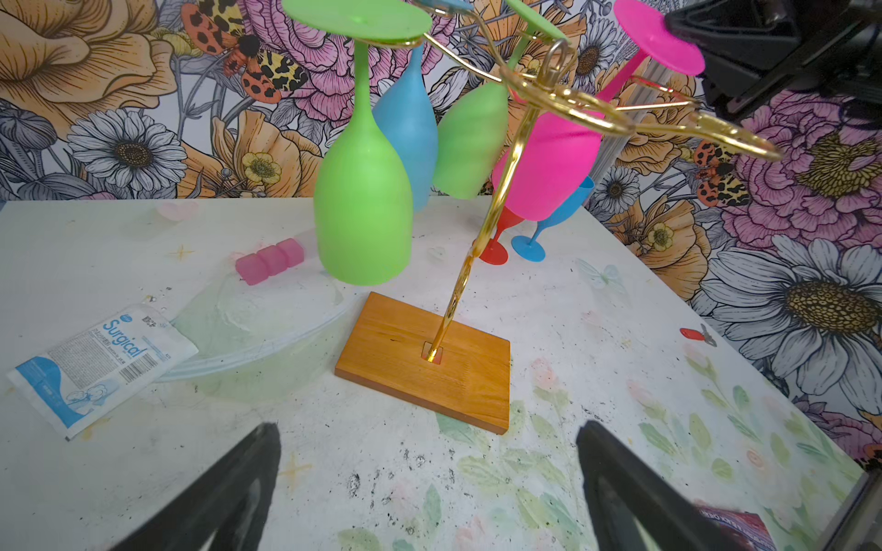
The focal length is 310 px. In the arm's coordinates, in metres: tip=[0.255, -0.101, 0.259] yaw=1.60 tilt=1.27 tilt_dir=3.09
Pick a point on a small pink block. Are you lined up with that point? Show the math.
Small pink block: pixel (289, 245)
Where the gripper would land if lowered vertically: (355, 547)
Error right in the picture ≈ -0.156 m
Error up in the picture ≈ 0.322 m
Picture right, in the arm's axes = (cos(yaw), sin(yaw)) = (cos(1.60), sin(1.60)) = (-0.029, 1.000)
Picture up, in the arm's axes = (-sin(yaw), cos(yaw)) = (-1.000, -0.029)
Move = error right × picture right + error up × picture up = -0.156 × (-0.029, 1.000) + 0.322 × (-1.000, -0.029) = (-0.317, -0.165) m
Goal = tip + move = (0.255, -0.101) + (-0.317, -0.165) = (-0.062, -0.266) m
Length of the move = √((-0.317)² + (-0.165)²) = 0.357 m
Lined up (within 0.02 m)? 0.357 ≥ 0.02, so no
